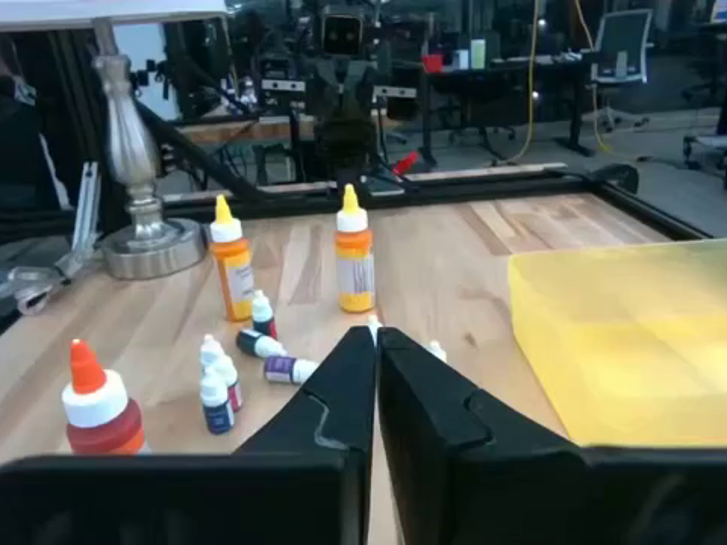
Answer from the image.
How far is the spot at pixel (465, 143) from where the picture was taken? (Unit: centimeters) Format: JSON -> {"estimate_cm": 519.0}
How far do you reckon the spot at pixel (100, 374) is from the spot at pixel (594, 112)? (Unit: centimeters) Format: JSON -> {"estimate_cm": 557.4}
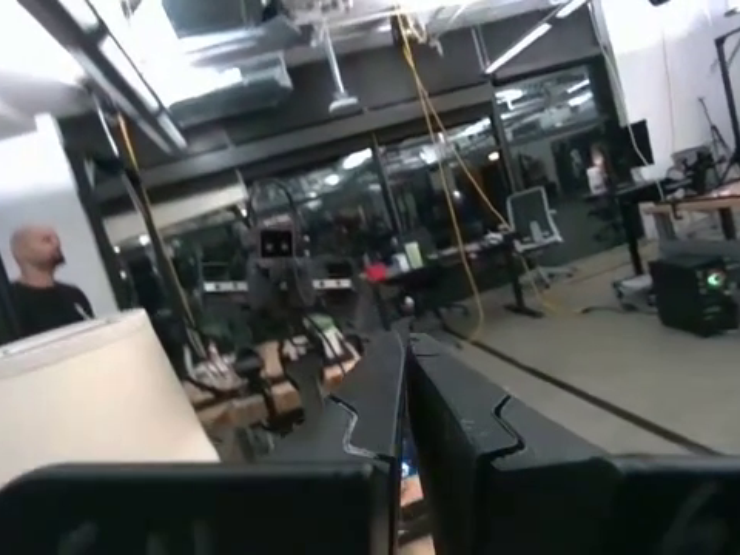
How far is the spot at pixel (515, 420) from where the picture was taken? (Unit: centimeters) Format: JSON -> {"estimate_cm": 6.9}
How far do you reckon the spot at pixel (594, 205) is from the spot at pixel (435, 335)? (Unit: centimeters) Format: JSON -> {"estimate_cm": 218.9}
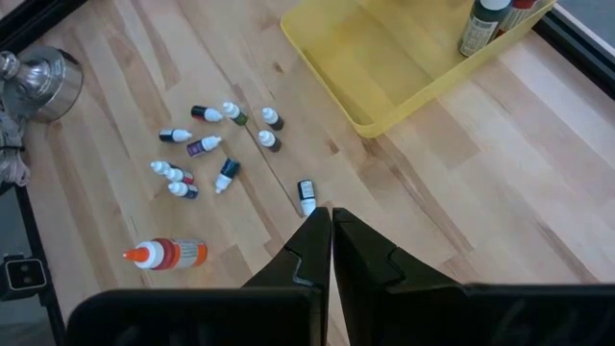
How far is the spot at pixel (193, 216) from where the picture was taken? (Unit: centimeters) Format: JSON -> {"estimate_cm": 42.3}
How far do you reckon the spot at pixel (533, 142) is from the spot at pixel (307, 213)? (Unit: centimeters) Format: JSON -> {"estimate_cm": 26.7}
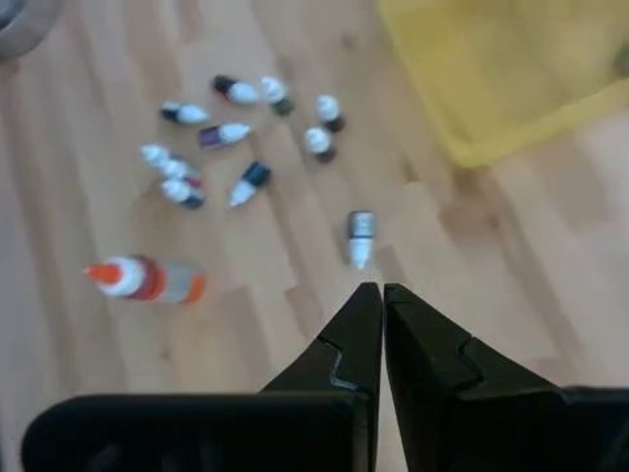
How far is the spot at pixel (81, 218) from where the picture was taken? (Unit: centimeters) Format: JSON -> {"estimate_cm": 44.5}
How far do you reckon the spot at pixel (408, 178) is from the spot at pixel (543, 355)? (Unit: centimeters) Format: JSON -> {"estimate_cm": 17.7}
